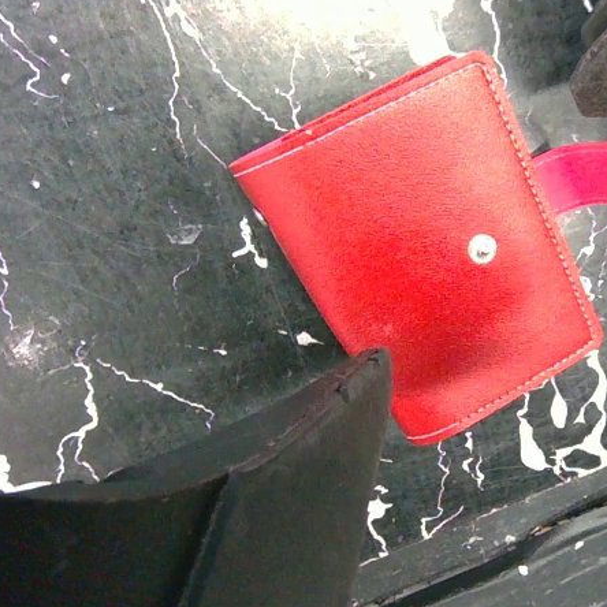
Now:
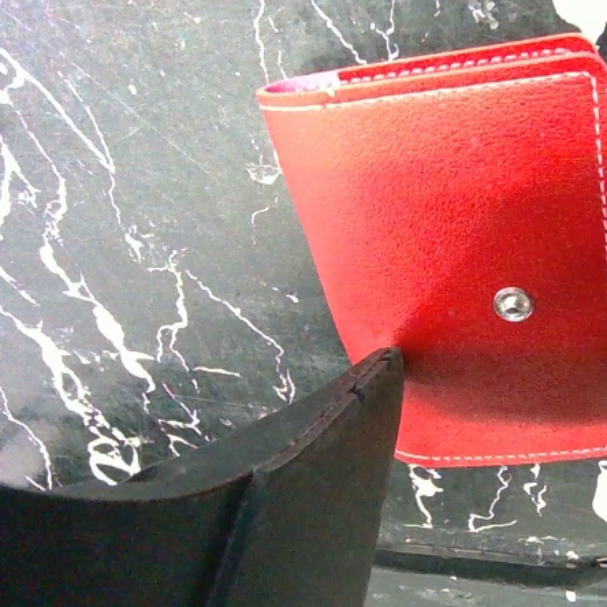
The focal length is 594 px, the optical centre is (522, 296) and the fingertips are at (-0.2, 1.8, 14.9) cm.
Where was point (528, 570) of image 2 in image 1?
[478, 570]
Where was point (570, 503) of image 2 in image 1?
[503, 465]
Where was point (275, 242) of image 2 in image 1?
[199, 299]
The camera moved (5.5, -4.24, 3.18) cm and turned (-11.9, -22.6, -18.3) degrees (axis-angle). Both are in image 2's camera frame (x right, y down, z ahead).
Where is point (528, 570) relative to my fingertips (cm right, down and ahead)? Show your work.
Same point in image 1: (478, 570)
Lens distortion: small
Without the rotation = (478, 570) rotated by (11.9, 22.6, 18.3) degrees = (647, 447)
Parallax in y = 447 - 570 = -123 px
Pixels from centre = 447 - 296 = 151 px
Depth = (focal length · move down - pixels from centre · move ahead) / parallax = (594 · (-4.24) - 151 · 3.18) / (-123) = (-2518.56 - 480.18) / (-123) = -2998.74 / (-123) = 24.4 cm
Right of the camera ≈ 0.2 cm
Down from the camera ≈ 11.4 cm
From the fingertips = (right, down, depth) - fingertips = (0.2, 11.4, 24.4) - (-0.2, 1.8, 14.9) = (0.4, 9.6, 9.5) cm
Would closing now pinch that exact spot? no
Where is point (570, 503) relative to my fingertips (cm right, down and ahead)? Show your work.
Same point in image 1: (503, 465)
Lens distortion: small
Without the rotation = (503, 465) rotated by (11.9, 22.6, 18.3) degrees = (705, 367)
Parallax in y = 367 - 503 = -136 px
Pixels from centre = 367 - 296 = 71 px
Depth = (focal length · move down - pixels from centre · move ahead) / parallax = (594 · (-4.24) - 71 · 3.18) / (-136) = (-2518.56 - 225.78) / (-136) = -2744.34 / (-136) = 20.2 cm
Right of the camera = (x - centre x) · depth / focal length = (570 - 522) · 20.2 / 594 = 1.6 cm
Down from the camera = (y - centre y) · depth / focal length = (503 - 296) · 20.2 / 594 = 7.0 cm
From the fingertips = (right, down, depth) - fingertips = (1.6, 7.0, 20.2) - (-0.2, 1.8, 14.9) = (1.8, 5.2, 5.3) cm
Would closing now pinch that exact spot? no
